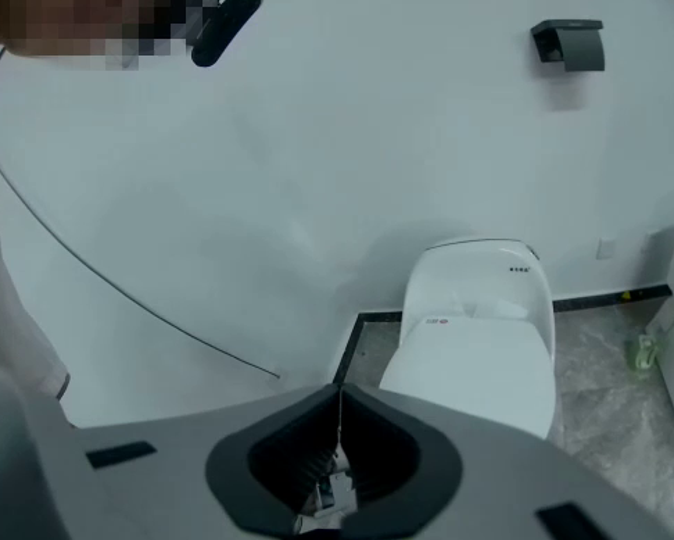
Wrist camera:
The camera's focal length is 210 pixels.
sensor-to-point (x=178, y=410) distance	0.43 m
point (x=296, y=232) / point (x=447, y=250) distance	0.65 m
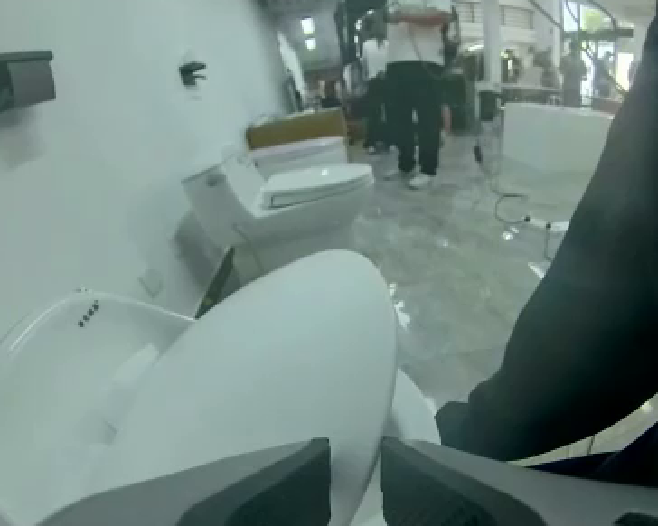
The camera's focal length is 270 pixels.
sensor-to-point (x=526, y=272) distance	1.04 m
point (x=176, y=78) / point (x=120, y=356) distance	1.48 m
